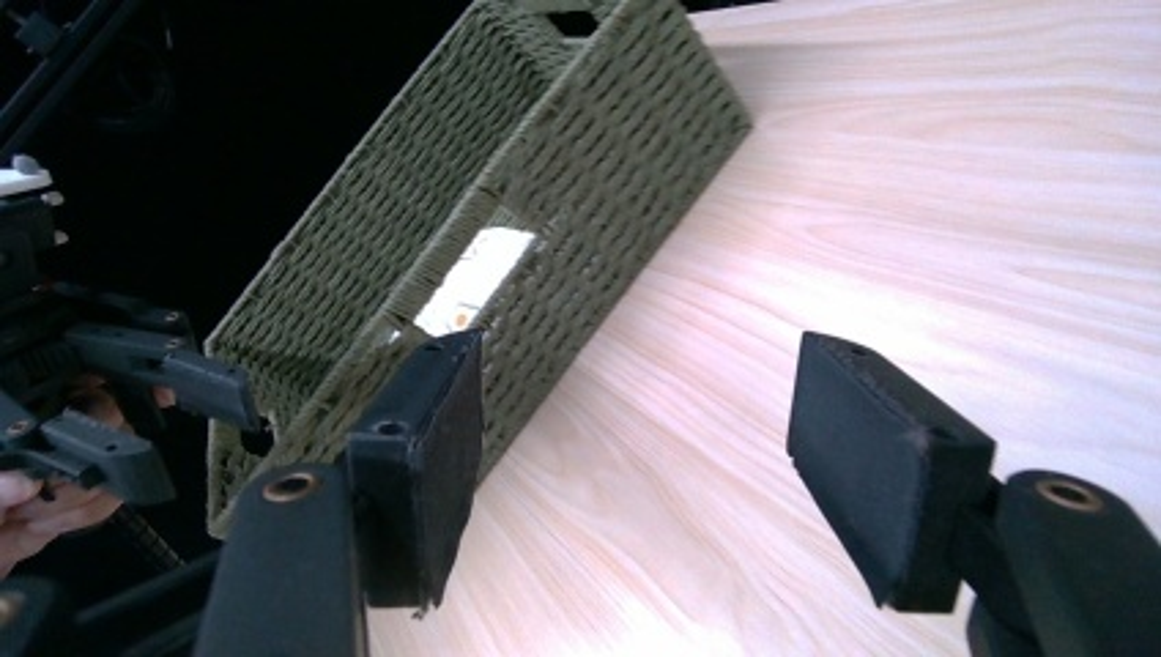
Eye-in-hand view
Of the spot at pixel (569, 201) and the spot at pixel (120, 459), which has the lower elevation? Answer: the spot at pixel (569, 201)
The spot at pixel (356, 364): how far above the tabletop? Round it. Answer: 5 inches
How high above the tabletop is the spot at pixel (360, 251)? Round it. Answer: 3 inches
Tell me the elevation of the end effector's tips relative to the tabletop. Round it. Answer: 7 inches
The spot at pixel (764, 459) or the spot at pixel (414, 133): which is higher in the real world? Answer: the spot at pixel (414, 133)
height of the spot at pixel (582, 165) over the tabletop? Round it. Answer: 3 inches
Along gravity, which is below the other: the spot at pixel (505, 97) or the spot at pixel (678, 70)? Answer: the spot at pixel (505, 97)
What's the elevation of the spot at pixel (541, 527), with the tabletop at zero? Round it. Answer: 0 inches
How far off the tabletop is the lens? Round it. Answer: 10 inches
